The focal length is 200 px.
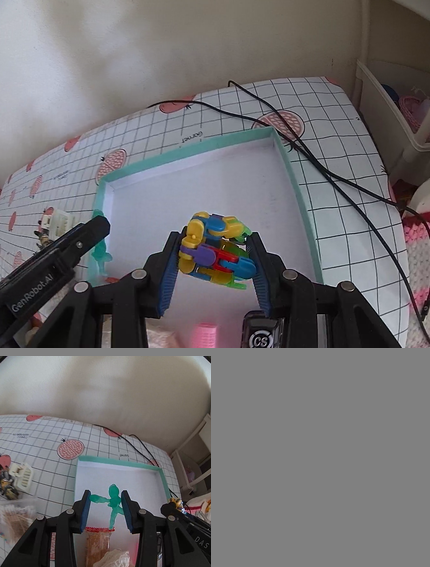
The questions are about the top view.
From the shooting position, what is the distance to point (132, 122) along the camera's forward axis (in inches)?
13.02

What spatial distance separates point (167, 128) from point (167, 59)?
0.151 m

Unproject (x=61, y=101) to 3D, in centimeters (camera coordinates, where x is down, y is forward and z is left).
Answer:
(-19.2, 36.9, 38.9)

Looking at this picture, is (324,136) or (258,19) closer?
(324,136)

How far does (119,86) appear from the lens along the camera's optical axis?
36.3 cm

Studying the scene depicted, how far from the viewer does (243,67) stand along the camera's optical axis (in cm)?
33.1

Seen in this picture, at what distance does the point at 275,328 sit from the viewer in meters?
0.108

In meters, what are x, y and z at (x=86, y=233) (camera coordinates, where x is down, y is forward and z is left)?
(0.044, 0.121, 0.097)

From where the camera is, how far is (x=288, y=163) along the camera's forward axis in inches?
6.93

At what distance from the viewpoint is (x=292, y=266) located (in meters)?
0.149

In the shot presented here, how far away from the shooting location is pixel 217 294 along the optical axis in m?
0.154

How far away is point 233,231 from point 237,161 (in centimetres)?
12.3

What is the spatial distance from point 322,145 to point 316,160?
2.6cm

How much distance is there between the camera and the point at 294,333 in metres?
0.044

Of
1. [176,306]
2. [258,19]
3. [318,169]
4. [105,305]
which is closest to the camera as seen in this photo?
[105,305]

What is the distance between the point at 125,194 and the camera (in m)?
0.244

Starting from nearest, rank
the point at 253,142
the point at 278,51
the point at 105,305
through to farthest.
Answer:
the point at 105,305 → the point at 253,142 → the point at 278,51

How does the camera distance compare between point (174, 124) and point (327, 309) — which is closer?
point (327, 309)

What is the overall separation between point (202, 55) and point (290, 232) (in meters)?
0.321

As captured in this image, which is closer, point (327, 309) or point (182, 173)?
point (327, 309)

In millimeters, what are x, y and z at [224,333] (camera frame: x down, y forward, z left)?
(139, 133, -9)

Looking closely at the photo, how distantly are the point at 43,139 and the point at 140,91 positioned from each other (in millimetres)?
418

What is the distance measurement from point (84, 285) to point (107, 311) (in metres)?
0.015
